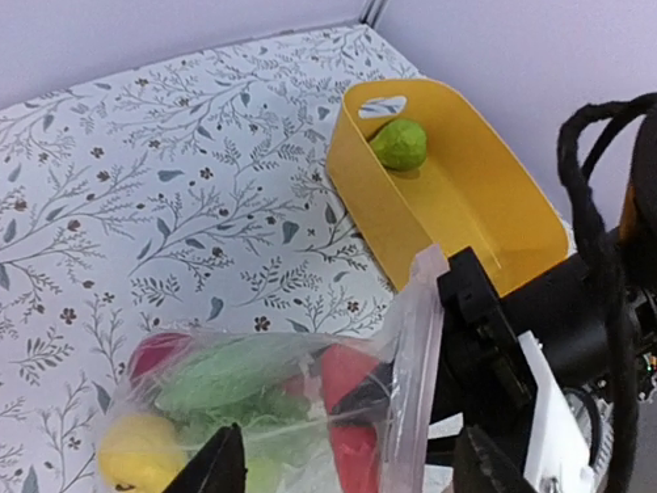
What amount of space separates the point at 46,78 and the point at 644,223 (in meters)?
0.659

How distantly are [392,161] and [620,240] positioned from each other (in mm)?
470

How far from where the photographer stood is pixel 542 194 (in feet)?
1.695

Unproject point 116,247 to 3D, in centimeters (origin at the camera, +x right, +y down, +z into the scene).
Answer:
(-22.6, 0.3, 44.0)

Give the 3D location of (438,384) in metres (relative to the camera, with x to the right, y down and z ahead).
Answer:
(0.043, 0.055, 0.168)

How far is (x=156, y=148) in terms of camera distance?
20.53 inches

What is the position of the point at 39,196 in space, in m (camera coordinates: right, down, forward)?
(-0.330, -0.053, 0.437)

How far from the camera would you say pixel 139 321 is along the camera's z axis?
0.409 m

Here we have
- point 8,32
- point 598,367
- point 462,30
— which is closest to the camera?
point 598,367

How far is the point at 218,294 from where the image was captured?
0.451 meters

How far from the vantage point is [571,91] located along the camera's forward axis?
0.656m

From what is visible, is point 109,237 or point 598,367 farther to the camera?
point 109,237

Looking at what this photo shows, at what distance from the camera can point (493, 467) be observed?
0.074m

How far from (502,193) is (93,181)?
518 millimetres

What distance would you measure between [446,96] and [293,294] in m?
0.349

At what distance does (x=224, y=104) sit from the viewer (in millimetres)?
597

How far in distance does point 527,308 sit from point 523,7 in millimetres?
690

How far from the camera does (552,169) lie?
0.749 metres

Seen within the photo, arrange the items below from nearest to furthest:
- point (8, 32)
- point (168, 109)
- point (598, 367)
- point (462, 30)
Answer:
point (598, 367)
point (8, 32)
point (168, 109)
point (462, 30)

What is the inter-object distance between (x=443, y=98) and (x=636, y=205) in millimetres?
530

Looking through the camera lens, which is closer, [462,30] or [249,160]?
[249,160]

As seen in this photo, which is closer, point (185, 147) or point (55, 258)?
point (55, 258)

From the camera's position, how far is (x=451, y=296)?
0.175 m
